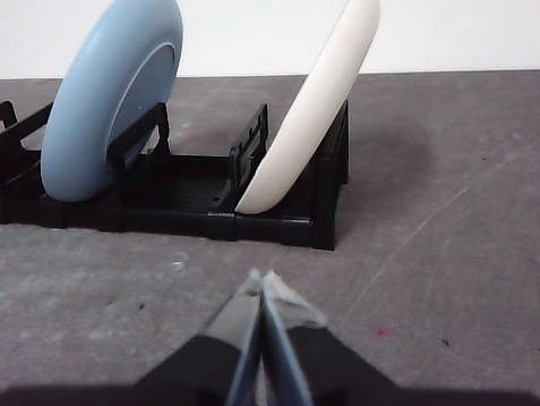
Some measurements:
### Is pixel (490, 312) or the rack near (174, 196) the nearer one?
Pixel (490, 312).

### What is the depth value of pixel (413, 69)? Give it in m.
Roughly 0.746m.

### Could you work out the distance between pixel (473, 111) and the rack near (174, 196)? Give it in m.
Roughly 0.363m.

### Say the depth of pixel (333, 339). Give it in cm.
Roughly 9.8cm.

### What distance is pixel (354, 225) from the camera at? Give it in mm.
Roughly 417mm.

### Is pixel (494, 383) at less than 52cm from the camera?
Yep.

